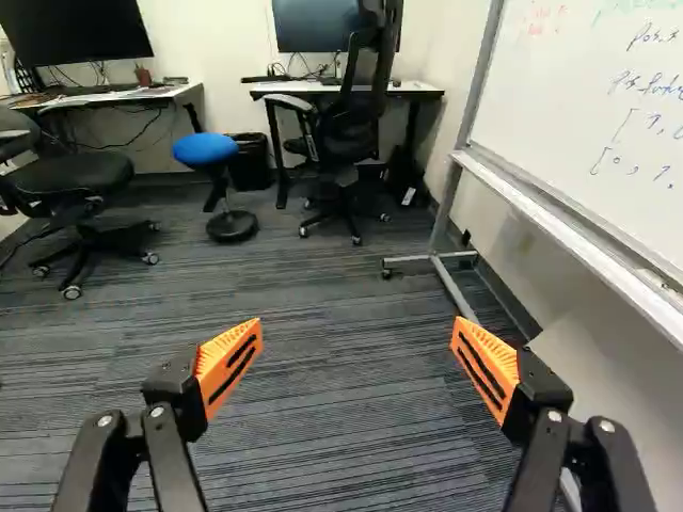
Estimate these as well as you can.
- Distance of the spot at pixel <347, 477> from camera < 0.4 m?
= no
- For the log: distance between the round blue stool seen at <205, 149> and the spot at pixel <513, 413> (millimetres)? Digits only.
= 1545
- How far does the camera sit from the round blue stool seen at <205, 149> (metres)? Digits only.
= 1.263
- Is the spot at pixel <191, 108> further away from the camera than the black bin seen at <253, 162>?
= no
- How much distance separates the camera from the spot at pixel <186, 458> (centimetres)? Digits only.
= 8.8
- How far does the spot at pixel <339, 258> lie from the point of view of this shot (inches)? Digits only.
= 60.6
